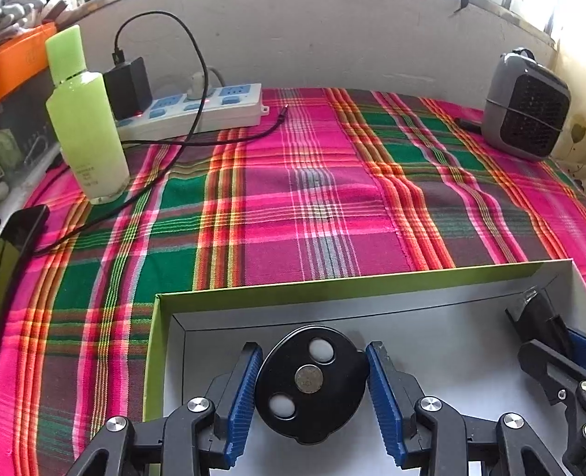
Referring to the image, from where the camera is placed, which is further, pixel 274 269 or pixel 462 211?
pixel 462 211

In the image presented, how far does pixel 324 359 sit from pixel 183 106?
0.288 metres

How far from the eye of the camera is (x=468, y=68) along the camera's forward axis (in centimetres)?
39.4

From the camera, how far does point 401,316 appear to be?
135 mm

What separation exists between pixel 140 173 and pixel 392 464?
0.280 m

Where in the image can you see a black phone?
(3, 277)

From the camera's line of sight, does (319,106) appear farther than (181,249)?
Yes

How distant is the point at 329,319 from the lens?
0.438 feet

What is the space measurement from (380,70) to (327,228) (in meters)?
0.390

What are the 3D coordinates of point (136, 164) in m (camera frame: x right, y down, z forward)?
(-0.152, -0.075, 0.243)

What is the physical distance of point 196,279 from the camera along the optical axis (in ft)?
0.505

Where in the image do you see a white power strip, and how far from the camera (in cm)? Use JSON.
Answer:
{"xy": [193, 110], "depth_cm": 26.2}

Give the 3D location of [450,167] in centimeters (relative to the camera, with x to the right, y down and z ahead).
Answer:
(14.5, -7.0, 23.4)

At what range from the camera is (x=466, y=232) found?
0.589ft

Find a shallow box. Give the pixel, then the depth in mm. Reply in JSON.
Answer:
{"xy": [360, 282], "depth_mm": 113}

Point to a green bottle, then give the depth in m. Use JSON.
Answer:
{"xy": [86, 133], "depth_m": 0.164}

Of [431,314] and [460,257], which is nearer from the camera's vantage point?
[431,314]

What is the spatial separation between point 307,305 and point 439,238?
110mm

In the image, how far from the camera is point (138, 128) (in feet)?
0.844

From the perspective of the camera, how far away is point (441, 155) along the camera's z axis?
0.250 metres

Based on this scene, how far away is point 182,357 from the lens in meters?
0.121

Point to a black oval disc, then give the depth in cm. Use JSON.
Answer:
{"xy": [311, 386], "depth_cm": 9.4}
